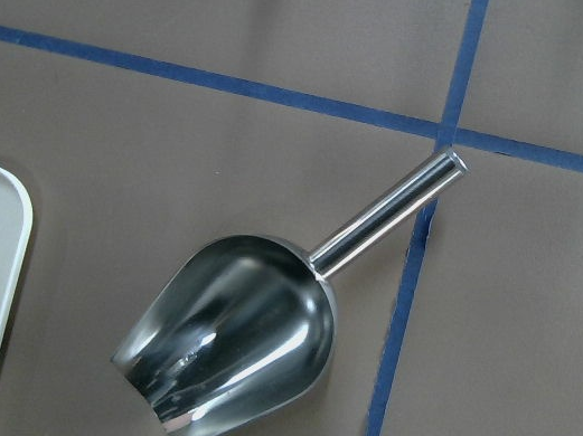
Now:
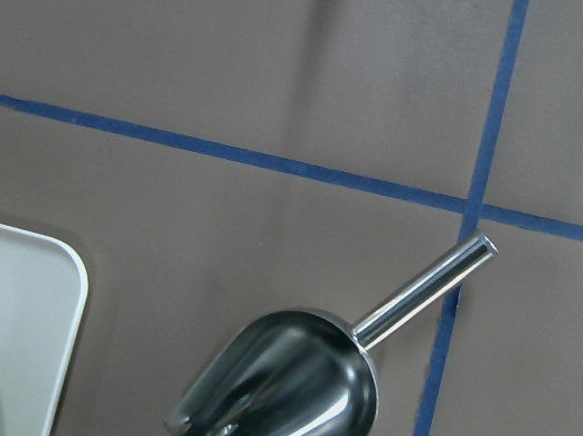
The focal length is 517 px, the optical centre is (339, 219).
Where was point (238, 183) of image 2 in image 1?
[194, 107]
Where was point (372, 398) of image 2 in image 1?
[330, 328]
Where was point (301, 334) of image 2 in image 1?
[256, 263]
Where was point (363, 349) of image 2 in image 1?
[320, 277]
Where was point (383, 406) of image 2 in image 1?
[345, 341]
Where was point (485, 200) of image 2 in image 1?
[459, 124]
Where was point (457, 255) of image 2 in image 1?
[423, 173]
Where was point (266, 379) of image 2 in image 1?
[220, 311]
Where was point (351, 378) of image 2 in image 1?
[310, 309]
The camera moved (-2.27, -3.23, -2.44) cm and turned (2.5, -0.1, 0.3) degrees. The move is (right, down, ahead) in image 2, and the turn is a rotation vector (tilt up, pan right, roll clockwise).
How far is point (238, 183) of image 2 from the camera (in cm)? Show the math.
Match in image 1: (194, 107)
Lens distortion: small
Without the rotation = (194, 107) rotated by (-2.5, 0.1, -0.3) degrees = (196, 131)
Parallax in y = 131 − 183 = -52 px
Pixels from centre = 131 − 219 = -88 px
Depth = (focal length × move down − pixels from centre × move ahead) ÷ parallax = (517 × (-3.23) − (-88) × (-2.44)) ÷ (-52) = (-1669.91 − 214.72) ÷ (-52) = -1884.63 ÷ (-52) = 36.2 cm
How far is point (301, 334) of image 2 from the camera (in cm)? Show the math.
Match in image 1: (256, 263)
Lens distortion: small
Without the rotation = (256, 263) rotated by (-2.5, 0.1, -0.3) degrees = (257, 286)
Parallax in y = 286 − 334 = -48 px
Pixels from centre = 286 − 219 = 67 px
Depth = (focal length × move down − pixels from centre × move ahead) ÷ parallax = (517 × (-3.23) − 67 × (-2.44)) ÷ (-48) = (-1669.91 − (-163.48)) ÷ (-48) = -1506.43 ÷ (-48) = 31.4 cm
